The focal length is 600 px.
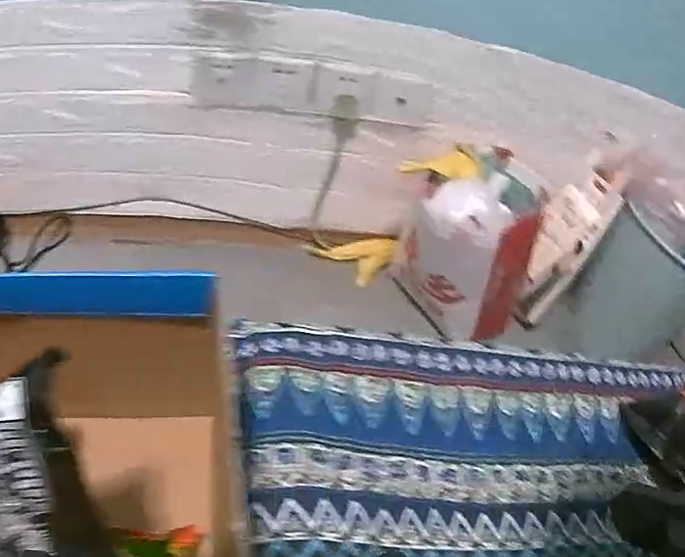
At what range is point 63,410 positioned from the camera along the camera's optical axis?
0.305 m

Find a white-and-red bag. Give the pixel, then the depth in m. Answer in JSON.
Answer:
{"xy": [468, 245], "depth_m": 0.789}

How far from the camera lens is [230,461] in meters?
0.200

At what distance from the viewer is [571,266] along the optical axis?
95.7 centimetres

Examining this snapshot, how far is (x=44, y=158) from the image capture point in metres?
0.850

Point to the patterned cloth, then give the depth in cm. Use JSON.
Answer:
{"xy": [449, 451], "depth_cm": 35.7}

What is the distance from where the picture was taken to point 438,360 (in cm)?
38.9

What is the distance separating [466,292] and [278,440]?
1.907 feet

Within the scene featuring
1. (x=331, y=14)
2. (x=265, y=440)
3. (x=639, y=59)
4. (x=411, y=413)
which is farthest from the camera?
(x=639, y=59)

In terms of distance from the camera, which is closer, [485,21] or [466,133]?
[485,21]

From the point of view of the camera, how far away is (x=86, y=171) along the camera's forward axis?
885 millimetres

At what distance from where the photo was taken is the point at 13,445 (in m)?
0.148

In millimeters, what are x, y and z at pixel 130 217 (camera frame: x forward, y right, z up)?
(959, -347, 109)

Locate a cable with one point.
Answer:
(341,117)

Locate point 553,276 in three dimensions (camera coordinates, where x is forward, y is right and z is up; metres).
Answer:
(0.972, 0.356, 0.016)

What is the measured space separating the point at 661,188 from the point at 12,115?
0.986 meters

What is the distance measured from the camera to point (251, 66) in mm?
816

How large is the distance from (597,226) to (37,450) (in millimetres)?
935

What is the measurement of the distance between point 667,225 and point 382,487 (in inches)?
29.28

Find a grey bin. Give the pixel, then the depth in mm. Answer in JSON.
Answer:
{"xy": [654, 274], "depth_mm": 877}

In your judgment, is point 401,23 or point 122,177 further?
point 122,177
